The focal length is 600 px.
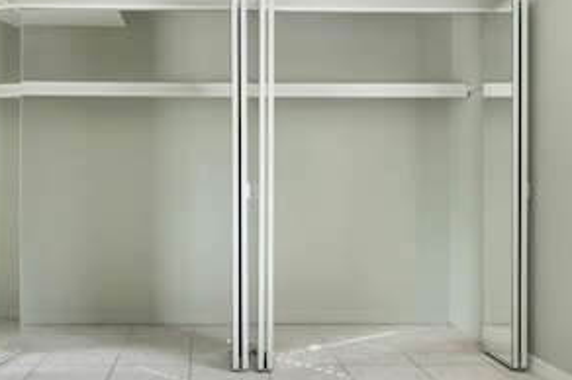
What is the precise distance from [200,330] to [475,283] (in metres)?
1.92

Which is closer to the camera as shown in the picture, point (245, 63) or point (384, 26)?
point (245, 63)

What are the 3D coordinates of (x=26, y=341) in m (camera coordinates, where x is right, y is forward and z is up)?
(-1.72, 3.80, -1.00)

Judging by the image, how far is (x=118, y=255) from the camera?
14.0ft

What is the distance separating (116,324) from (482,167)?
2.74 metres

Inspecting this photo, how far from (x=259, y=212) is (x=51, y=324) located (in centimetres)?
195

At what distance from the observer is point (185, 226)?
14.1 feet

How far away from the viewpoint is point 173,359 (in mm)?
3496

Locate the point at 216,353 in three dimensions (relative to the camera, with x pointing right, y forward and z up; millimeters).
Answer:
(-440, 3652, -1006)

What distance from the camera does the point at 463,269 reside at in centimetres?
439

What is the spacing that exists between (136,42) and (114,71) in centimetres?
26

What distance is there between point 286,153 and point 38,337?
7.05 feet

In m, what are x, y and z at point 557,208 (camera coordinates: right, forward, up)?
(1.41, 3.32, -0.10)

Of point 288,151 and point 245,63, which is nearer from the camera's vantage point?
point 245,63

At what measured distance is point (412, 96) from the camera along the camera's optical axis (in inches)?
169

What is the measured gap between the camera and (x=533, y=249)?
3535mm

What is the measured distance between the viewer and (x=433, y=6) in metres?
3.92

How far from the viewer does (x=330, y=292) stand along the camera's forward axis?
4.44 meters

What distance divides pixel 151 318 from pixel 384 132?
2.17 metres

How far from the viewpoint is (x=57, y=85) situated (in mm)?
3996
